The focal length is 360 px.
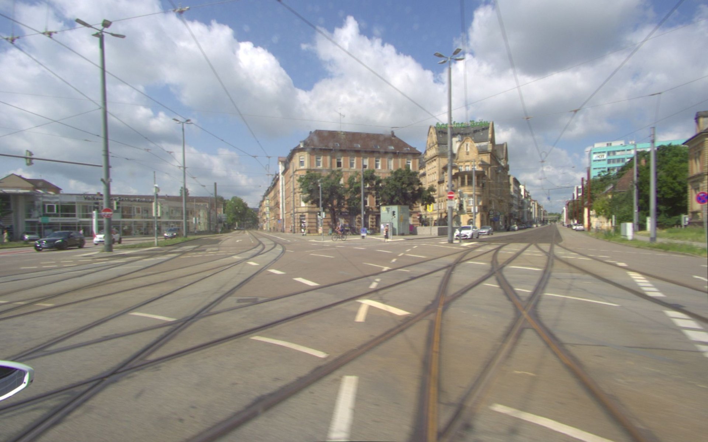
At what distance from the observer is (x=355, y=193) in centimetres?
6376

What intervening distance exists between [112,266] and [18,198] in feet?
201

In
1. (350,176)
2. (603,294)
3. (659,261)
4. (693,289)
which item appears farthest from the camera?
(350,176)

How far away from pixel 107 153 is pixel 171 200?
5955 centimetres

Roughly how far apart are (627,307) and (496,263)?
764 cm

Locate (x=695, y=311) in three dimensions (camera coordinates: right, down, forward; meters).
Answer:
(5.70, 1.35, 6.05)

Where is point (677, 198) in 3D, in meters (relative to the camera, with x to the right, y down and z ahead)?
(46.37, -4.09, 51.99)

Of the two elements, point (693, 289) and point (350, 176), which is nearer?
point (693, 289)

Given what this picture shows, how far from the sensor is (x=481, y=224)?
7816cm

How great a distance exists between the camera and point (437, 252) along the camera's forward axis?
19415 mm

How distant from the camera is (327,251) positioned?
20822 millimetres

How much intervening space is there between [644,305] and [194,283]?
9.89 meters

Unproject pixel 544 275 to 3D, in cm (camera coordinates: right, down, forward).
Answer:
(554, 133, 1057)

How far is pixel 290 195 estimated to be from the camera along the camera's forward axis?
7845cm

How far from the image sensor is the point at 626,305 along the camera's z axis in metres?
6.50

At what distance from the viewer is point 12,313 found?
644 centimetres

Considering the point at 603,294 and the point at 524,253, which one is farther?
the point at 524,253

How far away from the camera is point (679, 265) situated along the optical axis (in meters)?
13.0

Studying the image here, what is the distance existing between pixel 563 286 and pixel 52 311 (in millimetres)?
10550

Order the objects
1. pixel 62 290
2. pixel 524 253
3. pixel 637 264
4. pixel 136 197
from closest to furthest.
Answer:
pixel 62 290 < pixel 637 264 < pixel 524 253 < pixel 136 197

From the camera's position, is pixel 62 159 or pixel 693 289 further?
pixel 62 159

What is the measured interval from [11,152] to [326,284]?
24255mm

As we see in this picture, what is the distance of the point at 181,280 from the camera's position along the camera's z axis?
1035 cm
